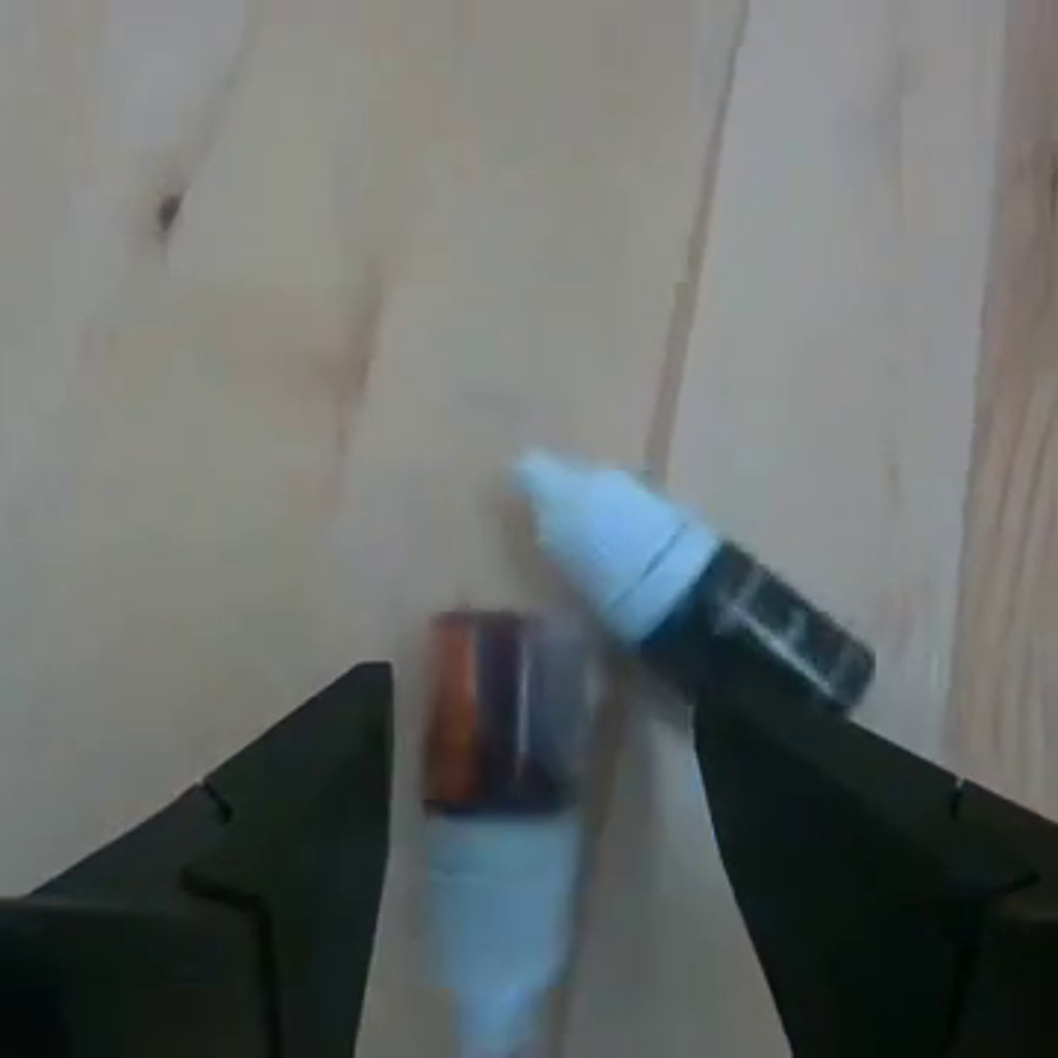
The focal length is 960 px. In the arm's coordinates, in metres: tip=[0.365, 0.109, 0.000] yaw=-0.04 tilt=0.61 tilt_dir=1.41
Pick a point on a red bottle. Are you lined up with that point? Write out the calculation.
Red bottle: at (498, 721)
Where the gripper would land if lowered vertically: (537, 700)
Gap right in the picture: about -0.005 m
Gap up in the picture: about -0.002 m
Picture right, in the arm's axes = (cos(yaw), sin(yaw)) = (cos(-0.04), sin(-0.04)) = (0.999, -0.040)
Picture up, in the arm's axes = (-sin(yaw), cos(yaw)) = (0.040, 0.999)
Move = gap right * picture right + gap up * picture up = -0.005 * (0.999, -0.040) + (-0.002) * (0.040, 0.999) = (-0.005, -0.002) m
Target = tip + move = (0.365, 0.109) + (-0.005, -0.002) = (0.360, 0.107) m
Length of the move = sqrt((-0.005)^2 + (-0.002)^2) = 0.005 m
Lined up (within 0.02 m)? 0.005 < 0.02, so yes
